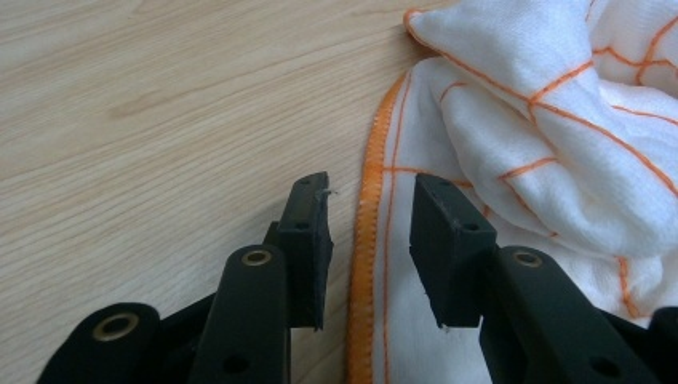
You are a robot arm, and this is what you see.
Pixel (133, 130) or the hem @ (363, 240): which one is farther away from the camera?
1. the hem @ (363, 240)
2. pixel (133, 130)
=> 2.
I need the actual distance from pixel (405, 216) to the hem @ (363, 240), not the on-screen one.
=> 0.6 inches
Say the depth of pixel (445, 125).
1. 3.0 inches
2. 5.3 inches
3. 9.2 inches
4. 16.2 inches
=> 2.
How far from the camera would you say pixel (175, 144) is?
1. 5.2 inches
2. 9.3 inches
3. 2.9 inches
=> 1.
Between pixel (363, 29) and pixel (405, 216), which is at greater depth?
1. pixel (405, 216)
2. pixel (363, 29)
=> 2.
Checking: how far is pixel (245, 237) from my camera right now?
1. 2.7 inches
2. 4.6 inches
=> 2.
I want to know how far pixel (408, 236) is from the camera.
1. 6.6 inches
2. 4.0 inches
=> 2.
